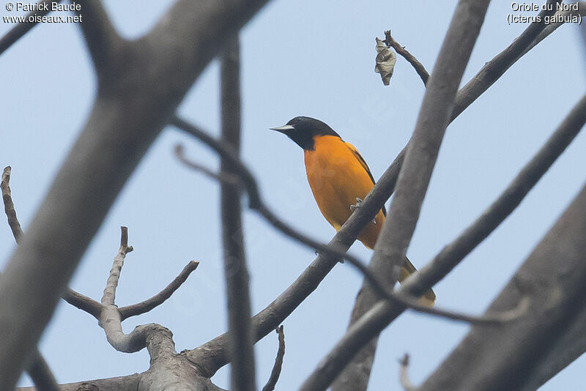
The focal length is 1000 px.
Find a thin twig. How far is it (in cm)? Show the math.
Location: (325, 247)
Endpoints: (173, 120), (497, 322)
Size in pixels = √((497 - 173)² + (322 - 120)²) = 382 px
Real size ≈ 26.0 cm
Distance = focal length · real size / size in pixels = 1000 · 26.0 / 382 = 68.1 cm
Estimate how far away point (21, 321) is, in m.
0.60
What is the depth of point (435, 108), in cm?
83.3
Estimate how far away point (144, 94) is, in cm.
61.6
